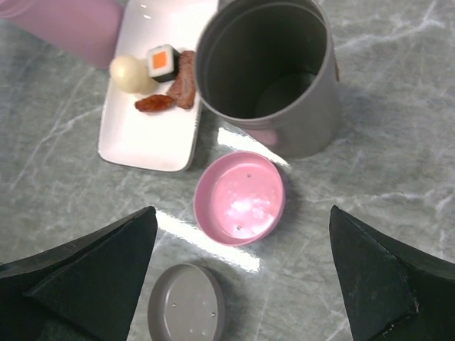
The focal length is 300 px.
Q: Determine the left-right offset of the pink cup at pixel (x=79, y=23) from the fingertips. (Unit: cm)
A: 22.1 to the left
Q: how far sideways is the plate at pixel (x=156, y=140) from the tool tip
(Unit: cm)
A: 12.7 to the left
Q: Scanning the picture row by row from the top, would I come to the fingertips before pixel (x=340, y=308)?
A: yes
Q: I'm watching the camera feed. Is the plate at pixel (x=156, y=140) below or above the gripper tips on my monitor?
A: above
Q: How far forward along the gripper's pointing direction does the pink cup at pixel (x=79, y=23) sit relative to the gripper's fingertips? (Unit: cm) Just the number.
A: 31.9
